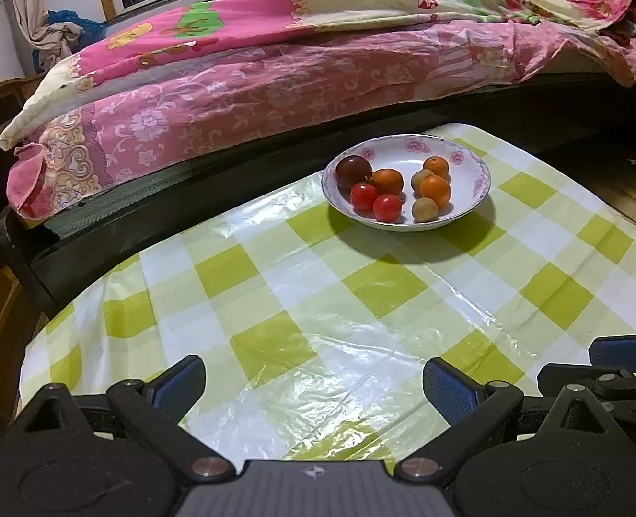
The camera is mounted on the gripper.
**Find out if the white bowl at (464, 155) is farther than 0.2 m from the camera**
Yes

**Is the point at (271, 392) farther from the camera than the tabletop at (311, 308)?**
No

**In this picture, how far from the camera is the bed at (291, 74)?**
Roughly 39.8 cm

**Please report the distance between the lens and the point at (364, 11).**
Roughly 44.5 cm

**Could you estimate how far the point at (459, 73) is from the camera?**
Roughly 47.0 cm

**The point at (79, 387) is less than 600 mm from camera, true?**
Yes

